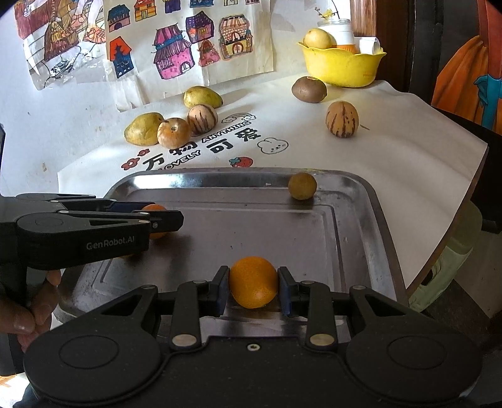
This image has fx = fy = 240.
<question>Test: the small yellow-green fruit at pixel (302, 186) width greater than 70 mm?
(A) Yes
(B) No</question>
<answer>B</answer>
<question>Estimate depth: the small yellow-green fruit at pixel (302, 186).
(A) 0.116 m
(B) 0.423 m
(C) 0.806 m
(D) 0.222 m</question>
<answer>D</answer>
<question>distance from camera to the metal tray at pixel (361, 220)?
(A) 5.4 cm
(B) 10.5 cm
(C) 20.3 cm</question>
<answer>C</answer>
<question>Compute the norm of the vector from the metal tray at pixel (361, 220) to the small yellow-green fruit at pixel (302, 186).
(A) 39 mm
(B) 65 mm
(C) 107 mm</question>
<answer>B</answer>
